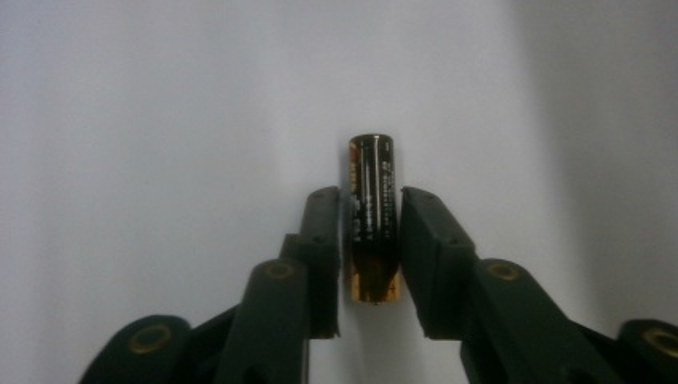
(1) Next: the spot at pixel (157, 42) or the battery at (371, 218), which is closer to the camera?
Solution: the battery at (371, 218)
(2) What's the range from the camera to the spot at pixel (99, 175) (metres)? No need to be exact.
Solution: 0.11m
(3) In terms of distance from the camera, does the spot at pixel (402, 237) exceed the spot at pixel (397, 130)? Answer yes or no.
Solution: no
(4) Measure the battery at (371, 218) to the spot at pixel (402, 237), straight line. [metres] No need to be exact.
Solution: 0.01m
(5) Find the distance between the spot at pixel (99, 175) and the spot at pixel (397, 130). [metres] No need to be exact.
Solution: 0.10m
